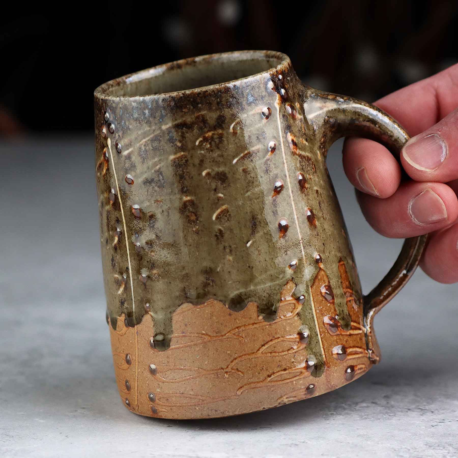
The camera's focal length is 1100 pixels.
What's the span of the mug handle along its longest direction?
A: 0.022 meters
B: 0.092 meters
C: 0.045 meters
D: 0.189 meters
B
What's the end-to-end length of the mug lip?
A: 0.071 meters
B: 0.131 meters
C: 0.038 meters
A
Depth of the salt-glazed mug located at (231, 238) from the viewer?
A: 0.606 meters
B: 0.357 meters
B
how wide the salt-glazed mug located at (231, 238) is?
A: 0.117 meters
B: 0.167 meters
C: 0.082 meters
A
